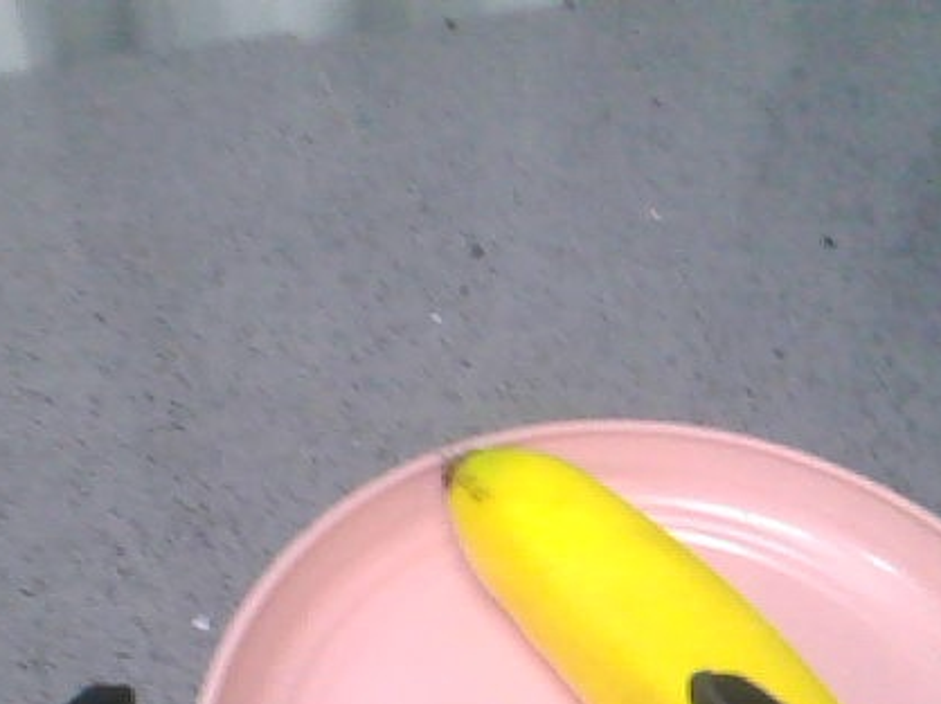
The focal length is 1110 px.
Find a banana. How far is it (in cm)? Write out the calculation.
Position in the image: (602, 590)
Opposite edges: (568, 684), (713, 570)
Apparent size = √((713 − 568)² + (684 − 570)²) = 184 px
Real size ≈ 4.2 cm
Distance from the camera = focal length × real size ÷ apparent size = 1110 × 4.2 ÷ 184 = 25.3 cm
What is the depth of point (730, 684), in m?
0.111
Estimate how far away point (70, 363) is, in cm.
36.8
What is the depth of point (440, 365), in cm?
36.8
